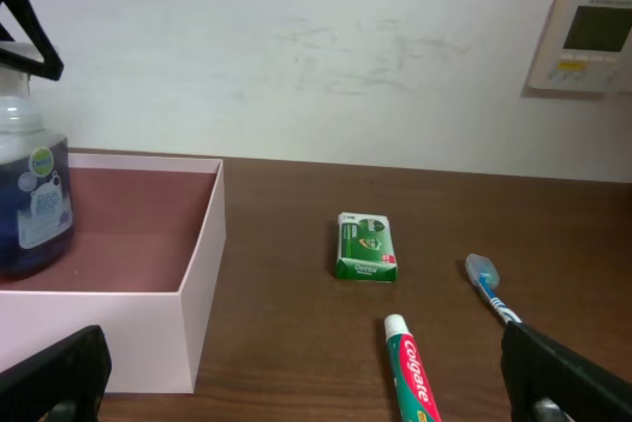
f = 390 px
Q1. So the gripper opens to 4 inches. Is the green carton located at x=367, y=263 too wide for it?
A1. Nope.

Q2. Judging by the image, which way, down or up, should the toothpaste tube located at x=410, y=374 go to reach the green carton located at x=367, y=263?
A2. Up.

